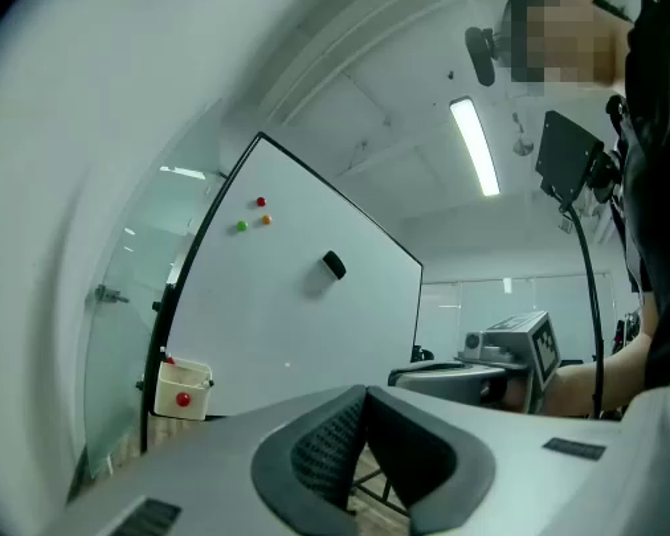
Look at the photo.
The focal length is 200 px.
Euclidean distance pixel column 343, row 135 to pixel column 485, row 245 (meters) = 2.88
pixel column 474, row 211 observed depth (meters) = 3.13
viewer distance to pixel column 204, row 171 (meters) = 1.66
